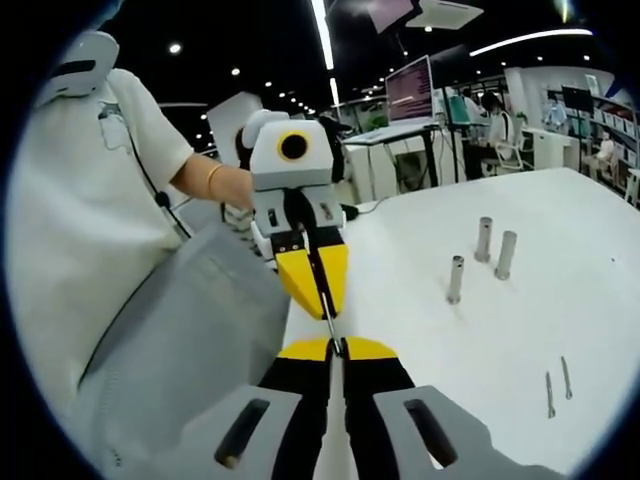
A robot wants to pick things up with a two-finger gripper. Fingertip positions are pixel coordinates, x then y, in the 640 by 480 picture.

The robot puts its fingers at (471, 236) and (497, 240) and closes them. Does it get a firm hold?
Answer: Yes

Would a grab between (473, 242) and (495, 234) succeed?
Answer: Yes

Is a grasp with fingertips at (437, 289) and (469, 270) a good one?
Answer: Yes

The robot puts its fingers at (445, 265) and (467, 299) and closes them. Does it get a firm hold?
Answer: Yes

